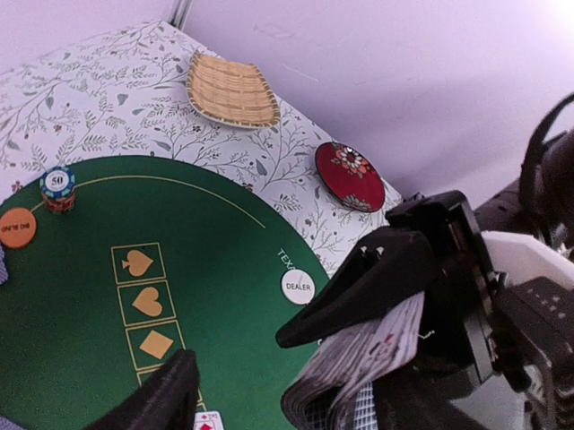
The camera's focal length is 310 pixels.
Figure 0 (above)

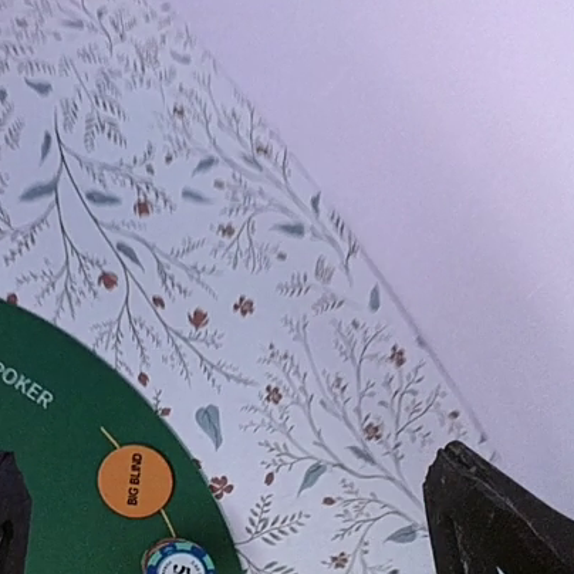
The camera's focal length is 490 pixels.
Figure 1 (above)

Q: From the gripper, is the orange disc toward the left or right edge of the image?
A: Left.
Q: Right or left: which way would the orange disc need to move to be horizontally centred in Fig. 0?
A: Right.
